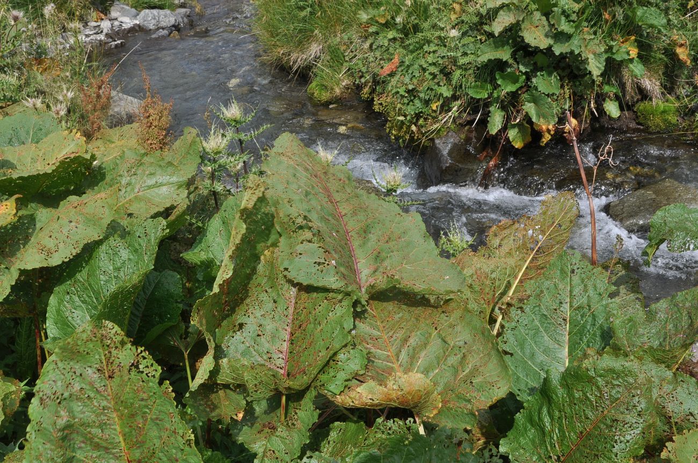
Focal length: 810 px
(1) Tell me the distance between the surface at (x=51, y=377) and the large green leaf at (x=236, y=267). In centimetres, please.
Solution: 40.0 centimetres
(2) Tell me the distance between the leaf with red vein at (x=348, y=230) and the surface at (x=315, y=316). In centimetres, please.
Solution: 19.9 centimetres
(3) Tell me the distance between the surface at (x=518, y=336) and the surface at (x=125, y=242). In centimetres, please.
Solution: 87.5 centimetres
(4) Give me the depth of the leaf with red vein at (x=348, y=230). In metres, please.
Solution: 1.694 metres
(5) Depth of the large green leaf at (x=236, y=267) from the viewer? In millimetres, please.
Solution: 1612 millimetres
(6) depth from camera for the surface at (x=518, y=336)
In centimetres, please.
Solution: 166.8 centimetres
